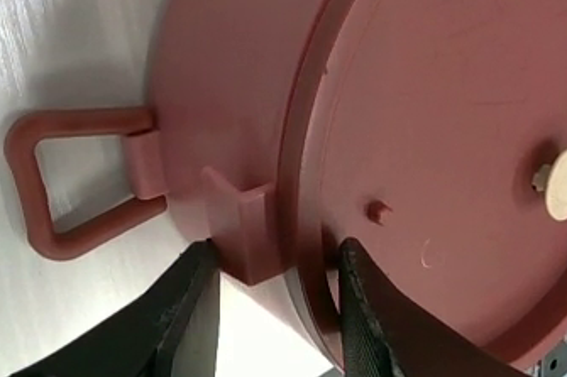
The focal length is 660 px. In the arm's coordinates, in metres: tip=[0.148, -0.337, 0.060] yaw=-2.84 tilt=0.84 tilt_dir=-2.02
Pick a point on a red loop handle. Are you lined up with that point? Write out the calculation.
Red loop handle: at (36, 127)
Where the gripper would land if it went straight down: (196, 214)
Error right in the picture ≈ -0.036 m
Error up in the picture ≈ 0.026 m
Picture right, in the arm's axes = (cos(yaw), sin(yaw)) = (cos(-2.84), sin(-2.84)) = (-0.955, -0.297)
Picture up, in the arm's axes = (-sin(yaw), cos(yaw)) = (0.297, -0.955)
Move = error right × picture right + error up × picture up = -0.036 × (-0.955, -0.297) + 0.026 × (0.297, -0.955) = (0.042, -0.014) m
Target = tip + move = (0.148, -0.337) + (0.042, -0.014) = (0.190, -0.351) m
Distance to move = √(0.042² + (-0.014)²) = 0.044 m
Lined up (within 0.02 m)? 0.044 ≥ 0.02, so no
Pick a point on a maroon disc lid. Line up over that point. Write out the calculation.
Maroon disc lid: at (457, 137)
Where the gripper would land if it went straight down: (196, 214)
Error right in the picture ≈ 0.048 m
Error up in the picture ≈ 0.022 m
Picture right, in the arm's axes = (cos(yaw), sin(yaw)) = (cos(-2.84), sin(-2.84)) = (-0.955, -0.297)
Picture up, in the arm's axes = (-sin(yaw), cos(yaw)) = (0.297, -0.955)
Move = error right × picture right + error up × picture up = 0.048 × (-0.955, -0.297) + 0.022 × (0.297, -0.955) = (-0.039, -0.035) m
Target = tip + move = (0.148, -0.337) + (-0.039, -0.035) = (0.109, -0.372) m
Distance to move = √((-0.039)² + (-0.035)²) = 0.052 m
Lined up before moving (within 0.02 m)? 0.052 ≥ 0.02, so no
